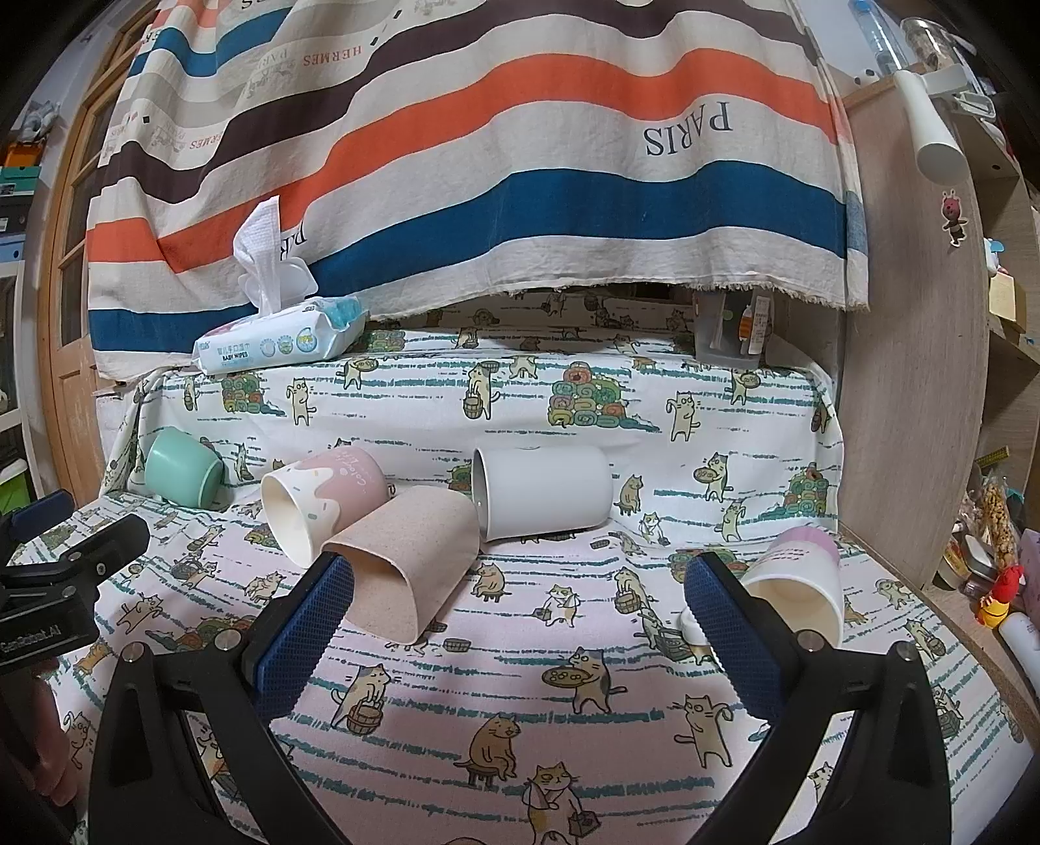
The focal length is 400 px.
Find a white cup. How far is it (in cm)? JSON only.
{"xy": [543, 488], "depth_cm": 31.6}
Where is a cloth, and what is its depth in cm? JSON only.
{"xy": [446, 151], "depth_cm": 33.5}
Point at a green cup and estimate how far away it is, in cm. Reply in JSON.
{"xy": [182, 470], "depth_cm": 34.9}
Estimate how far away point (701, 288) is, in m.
0.34
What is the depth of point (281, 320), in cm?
35.9
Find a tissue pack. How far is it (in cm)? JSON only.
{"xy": [316, 329], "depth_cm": 36.1}
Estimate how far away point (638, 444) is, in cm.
37.8
